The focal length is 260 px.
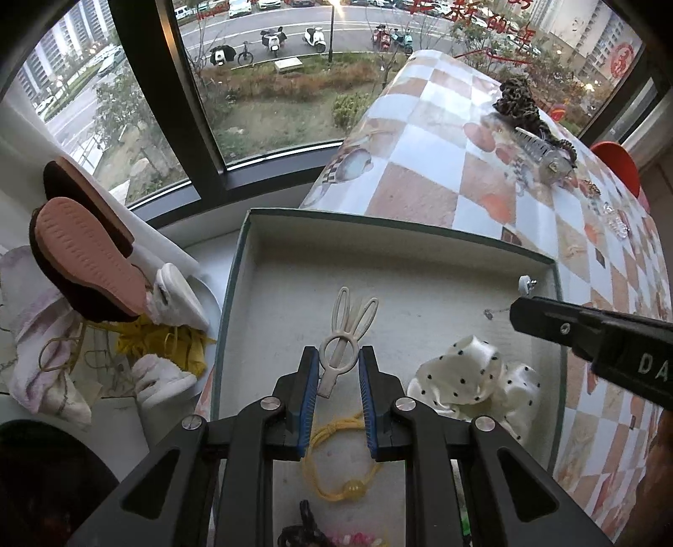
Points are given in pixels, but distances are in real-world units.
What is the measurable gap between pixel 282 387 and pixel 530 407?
0.399 ft

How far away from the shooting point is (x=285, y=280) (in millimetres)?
154

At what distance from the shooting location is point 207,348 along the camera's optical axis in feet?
2.18

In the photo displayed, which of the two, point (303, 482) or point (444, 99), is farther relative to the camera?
point (444, 99)

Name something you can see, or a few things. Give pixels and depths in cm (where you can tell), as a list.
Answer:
- shallow grey-green tray (378,269): 16.0 cm
- white dotted scrunchie (475,383): 10.1 cm
- pink bead bracelet (353,539)
- yellow hair tie (337,467)
- cream rabbit-ear hair clip (344,337): 13.3 cm

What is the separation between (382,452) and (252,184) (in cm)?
69.5

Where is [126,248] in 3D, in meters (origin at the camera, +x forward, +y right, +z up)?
(0.344, -0.380, 0.070)

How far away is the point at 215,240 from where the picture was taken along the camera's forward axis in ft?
2.58

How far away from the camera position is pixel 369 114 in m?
0.23

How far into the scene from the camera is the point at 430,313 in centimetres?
15.5

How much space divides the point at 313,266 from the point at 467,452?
0.13 meters

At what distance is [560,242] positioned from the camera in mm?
193

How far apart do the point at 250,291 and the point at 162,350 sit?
24.21 inches

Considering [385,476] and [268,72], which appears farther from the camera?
[268,72]

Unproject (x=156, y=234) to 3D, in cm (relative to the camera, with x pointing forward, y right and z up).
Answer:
(49.7, -43.5, 12.6)

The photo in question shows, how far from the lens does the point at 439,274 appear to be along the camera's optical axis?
0.16m

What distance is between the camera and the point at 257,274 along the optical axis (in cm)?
15.1

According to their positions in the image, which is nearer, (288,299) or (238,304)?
(238,304)
